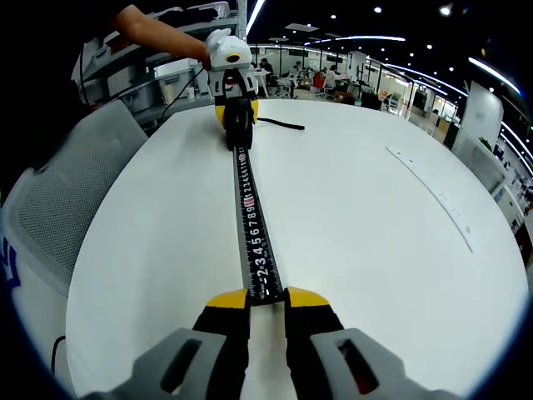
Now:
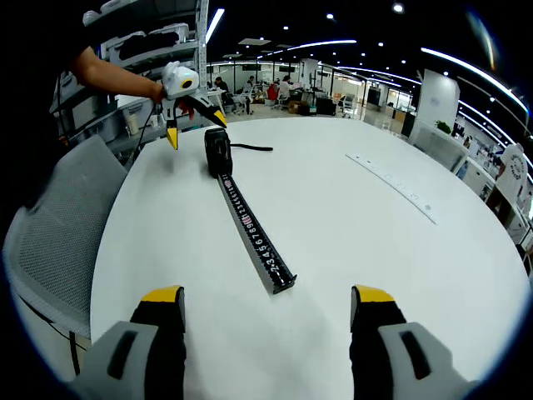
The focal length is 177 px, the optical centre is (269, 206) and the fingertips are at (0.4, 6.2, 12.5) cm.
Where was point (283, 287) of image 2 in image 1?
[265, 301]
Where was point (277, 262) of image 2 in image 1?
[268, 265]
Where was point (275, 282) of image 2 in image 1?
[256, 291]
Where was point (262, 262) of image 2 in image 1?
[249, 261]
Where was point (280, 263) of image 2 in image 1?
[271, 267]
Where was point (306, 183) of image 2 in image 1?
[336, 171]
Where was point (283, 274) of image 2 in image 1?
[271, 284]
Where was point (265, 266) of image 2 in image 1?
[251, 266]
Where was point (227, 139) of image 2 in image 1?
[250, 109]
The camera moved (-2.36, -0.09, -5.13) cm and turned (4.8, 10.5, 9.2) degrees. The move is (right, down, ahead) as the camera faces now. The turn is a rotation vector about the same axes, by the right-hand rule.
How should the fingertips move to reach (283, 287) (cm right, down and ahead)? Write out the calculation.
In image 1: (265, 301)
Lens distortion: small
With the camera's turn undone = (265, 301) rotated by (-4.8, -10.5, -9.2) degrees = (249, 325)
Disparity in y = 325 - 287 = 38 px
Pixels from centre = 325 - 206 = 119 px
Depth = (focal length · move down - pixels from centre · move ahead) / disparity = (177 · (-0.09) - 119 · (-5.13)) / 38 = (-15.93 - (-610.47)) / 38 = 594.54 / 38 = 15.6 cm
Right of the camera ≈ 1.3 cm
Down from the camera ≈ 7.8 cm
From the fingertips = (right, down, depth) - fingertips = (1.3, 7.8, 15.6) - (0.4, 6.2, 12.5) = (0.9, 1.6, 3.1) cm
Between the fingers? no
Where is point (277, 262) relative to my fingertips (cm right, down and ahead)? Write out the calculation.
In image 1: (268, 265)
Lens distortion: small
With the camera's turn undone = (268, 265) rotated by (-4.8, -10.5, -9.2) degrees = (246, 285)
Disparity in x = 246 - 277 = -31 px
Pixels from centre = 246 - 269 = -23 px
Depth = (focal length · move right - pixels from centre · move ahead) / disparity = (177 · (-2.36) - (-23) · (-5.13)) / (-31) = (-417.72 - 117.99) / (-31) = -535.71 / (-31) = 17.3 cm
Right of the camera ≈ 0.8 cm
Down from the camera ≈ 5.7 cm
From the fingertips = (right, down, depth) - fingertips = (0.8, 5.7, 17.3) - (0.4, 6.2, 12.5) = (0.4, -0.5, 4.8) cm
Between the fingers? no
